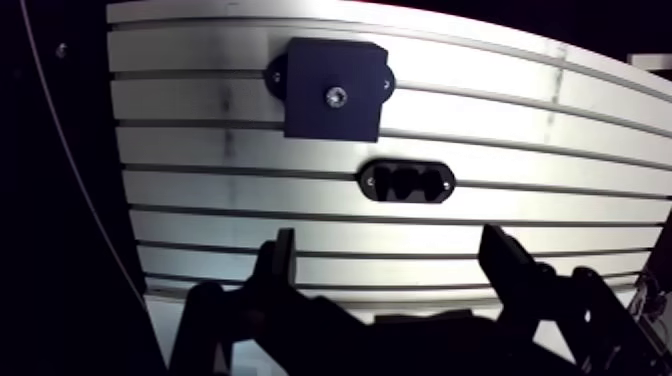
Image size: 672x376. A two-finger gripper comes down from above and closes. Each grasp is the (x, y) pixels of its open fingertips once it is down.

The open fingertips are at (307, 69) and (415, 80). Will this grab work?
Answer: No

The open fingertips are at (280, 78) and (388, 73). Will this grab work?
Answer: Yes

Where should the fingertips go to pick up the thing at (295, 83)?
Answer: [[277, 83], [386, 91]]

